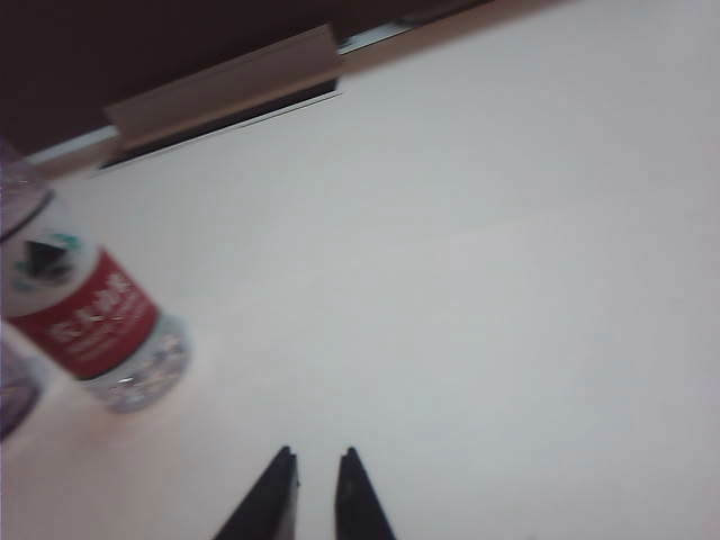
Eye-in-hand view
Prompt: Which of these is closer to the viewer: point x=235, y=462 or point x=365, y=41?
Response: point x=235, y=462

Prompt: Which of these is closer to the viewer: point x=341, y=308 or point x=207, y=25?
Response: point x=341, y=308

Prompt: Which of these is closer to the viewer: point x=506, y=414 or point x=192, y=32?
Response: point x=506, y=414

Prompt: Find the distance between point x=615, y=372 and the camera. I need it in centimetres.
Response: 22.1

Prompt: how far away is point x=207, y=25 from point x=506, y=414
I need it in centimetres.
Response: 69.0

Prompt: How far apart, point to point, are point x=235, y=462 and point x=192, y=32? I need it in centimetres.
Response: 65.2

